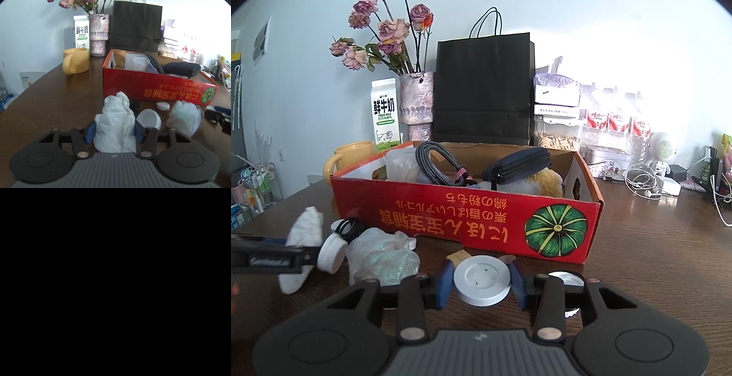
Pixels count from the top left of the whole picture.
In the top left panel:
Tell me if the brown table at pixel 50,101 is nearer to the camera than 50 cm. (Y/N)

Y

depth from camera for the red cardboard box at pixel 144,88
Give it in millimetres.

218 mm

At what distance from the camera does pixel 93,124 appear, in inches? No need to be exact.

5 in

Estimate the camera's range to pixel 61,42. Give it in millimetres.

626 mm

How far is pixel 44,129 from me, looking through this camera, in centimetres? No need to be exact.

15 cm

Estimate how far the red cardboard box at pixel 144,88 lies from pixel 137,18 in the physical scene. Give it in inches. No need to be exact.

17 in

